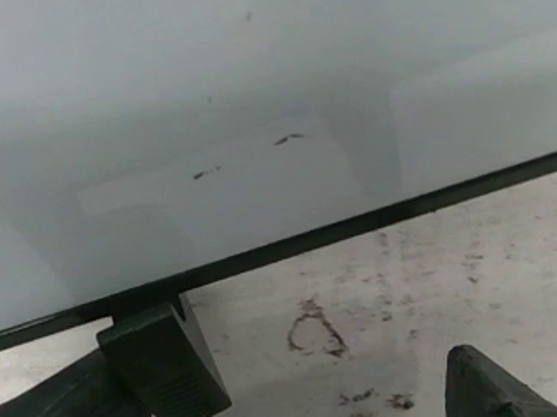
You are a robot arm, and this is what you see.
depth of the point at 552,328 (metres): 0.158
depth reading for the point at 532,287 (metres): 0.158
depth at the point at 337,253 (metres): 0.156
the point at 83,67 z distance from camera (metres): 0.094
camera range to the point at 298,90 (metres): 0.105
